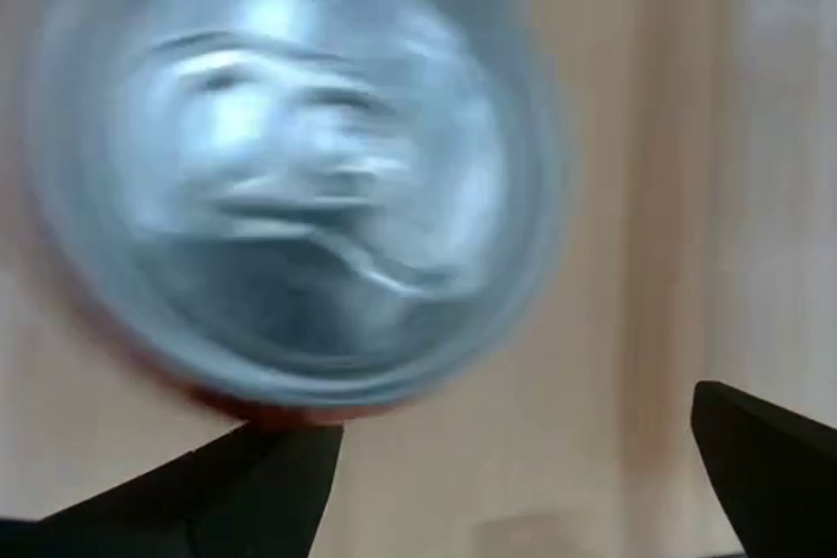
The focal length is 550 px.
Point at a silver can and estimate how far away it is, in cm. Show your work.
Location: (295, 158)
Edges: (38, 204), (563, 204)
Span in pixels = 563 − 38 = 525 px
True span ≈ 16.7 cm
Depth = focal length × true span ÷ span in pixels = 550 × 16.7 ÷ 525 = 17.5 cm
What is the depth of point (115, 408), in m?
0.155
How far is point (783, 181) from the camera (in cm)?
26.6
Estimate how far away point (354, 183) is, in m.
0.177
